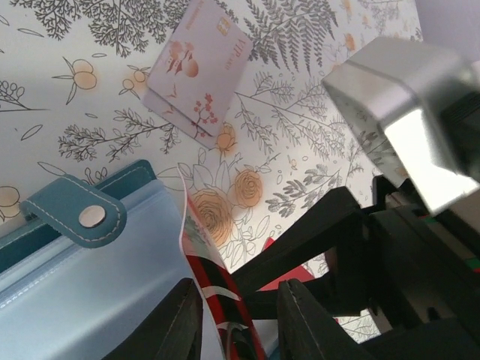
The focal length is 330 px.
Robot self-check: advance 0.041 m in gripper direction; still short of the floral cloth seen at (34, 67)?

yes

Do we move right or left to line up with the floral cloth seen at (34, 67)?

Pretty sure it's left.

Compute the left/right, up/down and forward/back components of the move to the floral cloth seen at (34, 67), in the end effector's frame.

You'd move 0.094 m left, 0.056 m up and 0.081 m forward.

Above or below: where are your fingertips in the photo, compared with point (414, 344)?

The fingertips appear above point (414, 344) in the photo.

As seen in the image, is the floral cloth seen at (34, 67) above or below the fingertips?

In the image, the floral cloth seen at (34, 67) is above the fingertips.

